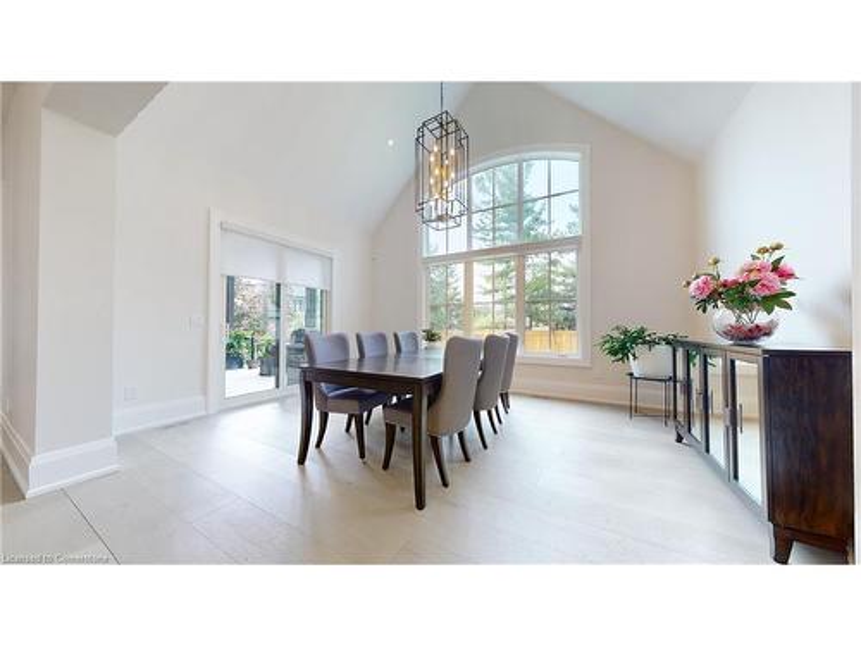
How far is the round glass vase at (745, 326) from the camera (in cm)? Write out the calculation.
Edges: (711, 320), (779, 326)
Physical size ≈ 36.2 cm
Size in pixels = √((779 - 711)² + (326 - 320)²) = 68 px
Focal length ≈ 320 px
Distance = focal length · physical size / size in pixels = 320 · 36.2 / 68 = 170.4 cm
